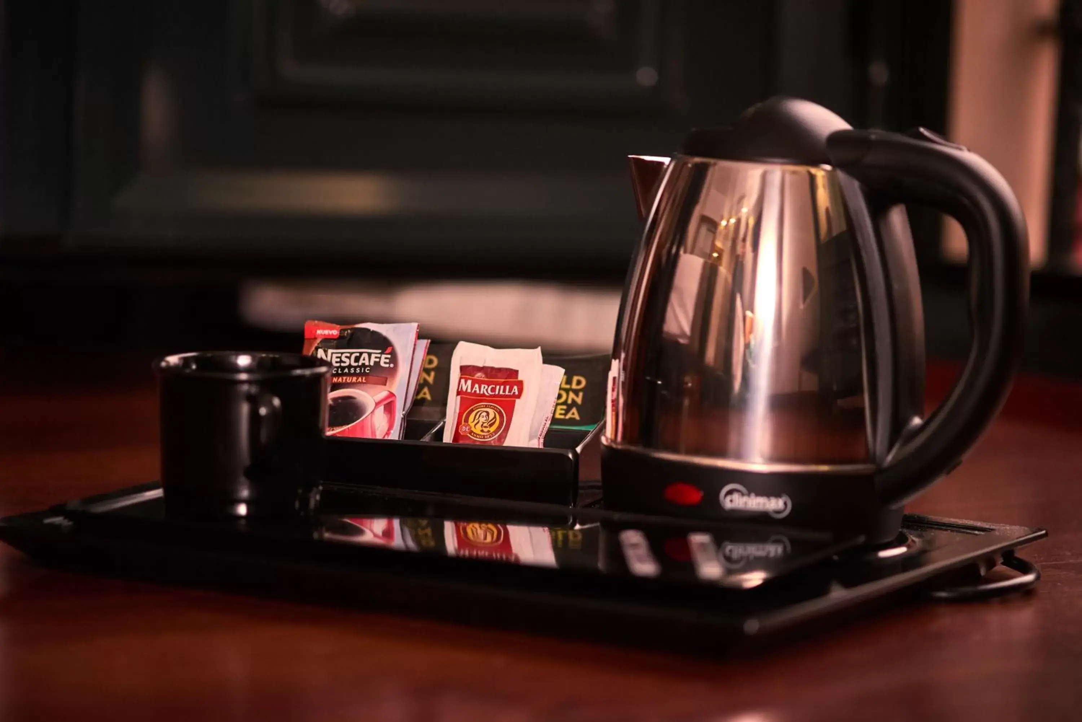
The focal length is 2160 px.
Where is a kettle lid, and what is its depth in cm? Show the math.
Location: (770, 134)
Edges: (684, 145), (850, 126)
Size in pixels = √((850 - 684)² + (145 - 126)²) = 167 px
Actual size ≈ 8.0 cm
Distance = focal length × actual size / size in pixels = 2160 × 8.0 / 167 = 103.5 cm
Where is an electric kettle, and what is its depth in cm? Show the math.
Location: (803, 325)
Edges: (683, 513), (926, 130)
Size in pixels = √((926 - 683)² + (513 - 130)²) = 454 px
Actual size ≈ 21.5 cm
Distance = focal length × actual size / size in pixels = 2160 × 21.5 / 454 = 102.3 cm
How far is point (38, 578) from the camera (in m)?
1.004
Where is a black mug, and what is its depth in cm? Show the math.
Location: (242, 433)
Edges: (169, 513), (312, 357)
Size in pixels = √((312 - 169)² + (513 - 357)²) = 212 px
Actual size ≈ 9.9 cm
Distance = focal length × actual size / size in pixels = 2160 × 9.9 / 212 = 100.9 cm
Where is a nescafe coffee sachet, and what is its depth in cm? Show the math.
Location: (368, 375)
Edges: (356, 324), (382, 437)
Size in pixels = √((382 - 356)² + (437 - 324)²) = 116 px
Actual size ≈ 6.1 cm
Distance = focal length × actual size / size in pixels = 2160 × 6.1 / 116 = 113.6 cm
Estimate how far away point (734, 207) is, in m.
1.034
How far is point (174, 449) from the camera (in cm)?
101.6
